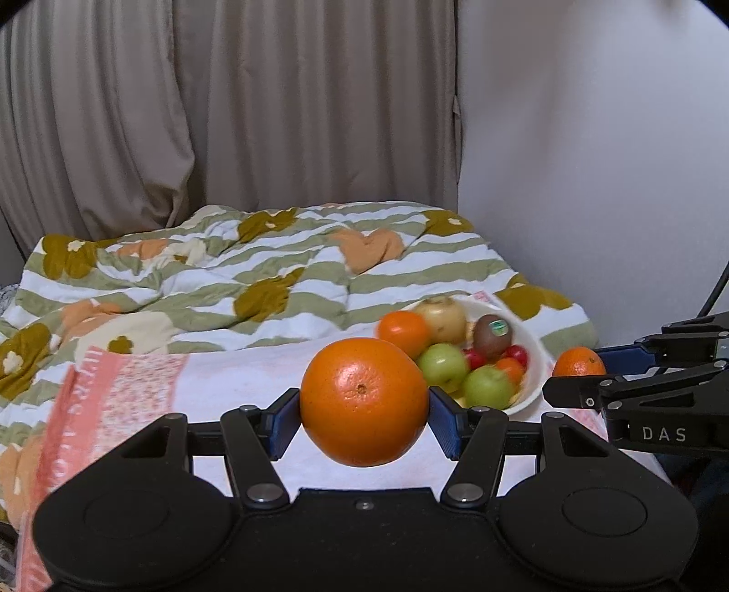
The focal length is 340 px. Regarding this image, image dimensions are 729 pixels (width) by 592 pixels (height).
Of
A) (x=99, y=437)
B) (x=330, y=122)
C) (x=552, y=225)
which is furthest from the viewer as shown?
(x=330, y=122)

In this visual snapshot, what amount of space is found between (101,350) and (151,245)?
69.9cm

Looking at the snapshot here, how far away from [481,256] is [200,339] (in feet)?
2.597

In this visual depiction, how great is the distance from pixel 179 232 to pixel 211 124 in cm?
44.3

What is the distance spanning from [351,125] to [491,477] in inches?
56.96

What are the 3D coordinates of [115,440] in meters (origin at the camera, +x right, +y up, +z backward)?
(-0.292, -0.143, -0.299)

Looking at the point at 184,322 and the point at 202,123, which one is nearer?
the point at 184,322

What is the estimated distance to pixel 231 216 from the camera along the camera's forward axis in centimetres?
117.8

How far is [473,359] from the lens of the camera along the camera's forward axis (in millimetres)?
378

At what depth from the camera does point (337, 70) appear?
3.539 ft

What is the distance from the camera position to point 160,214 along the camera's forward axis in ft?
3.885

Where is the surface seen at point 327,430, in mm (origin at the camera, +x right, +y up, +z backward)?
(-15, -44, -128)

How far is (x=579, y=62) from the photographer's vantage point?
0.573 metres

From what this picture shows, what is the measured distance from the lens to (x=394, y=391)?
0.425 feet

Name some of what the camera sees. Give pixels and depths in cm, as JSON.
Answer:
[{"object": "mandarin", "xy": [403, 331], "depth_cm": 35.5}, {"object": "white bowl", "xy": [533, 345], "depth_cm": 39.0}, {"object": "large orange", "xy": [363, 401], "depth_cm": 12.6}, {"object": "pale pear", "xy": [440, 318], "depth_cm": 38.4}, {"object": "small tangerine", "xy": [579, 361], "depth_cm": 17.3}, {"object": "white towel", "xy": [237, 378], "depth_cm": 38.6}]

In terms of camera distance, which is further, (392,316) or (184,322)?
(184,322)

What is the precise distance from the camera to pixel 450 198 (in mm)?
1436

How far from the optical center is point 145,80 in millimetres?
803
